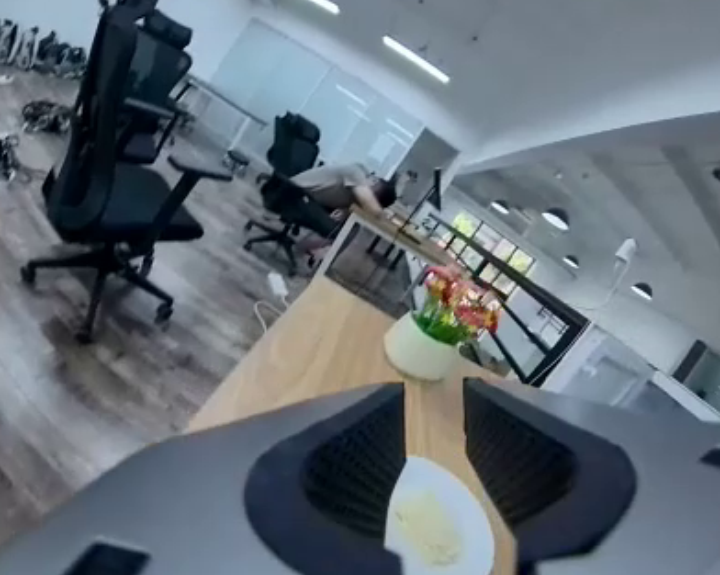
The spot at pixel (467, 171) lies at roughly 4511 mm from the camera.
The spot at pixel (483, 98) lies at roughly 4071 mm from the camera.
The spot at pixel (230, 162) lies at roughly 3574 mm from the camera.
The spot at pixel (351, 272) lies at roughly 2947 mm from the camera.
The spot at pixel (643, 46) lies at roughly 942 mm from the camera.
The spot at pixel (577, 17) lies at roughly 1443 mm from the camera.
